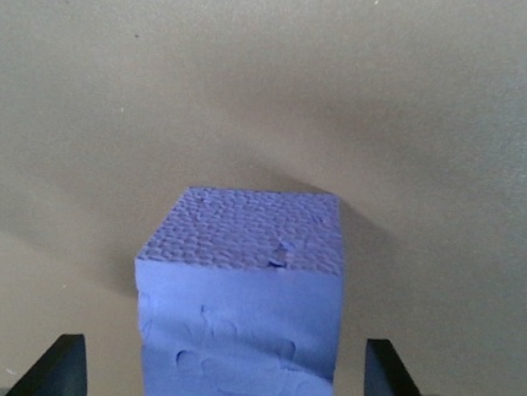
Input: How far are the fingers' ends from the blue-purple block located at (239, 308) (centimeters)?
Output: 4cm
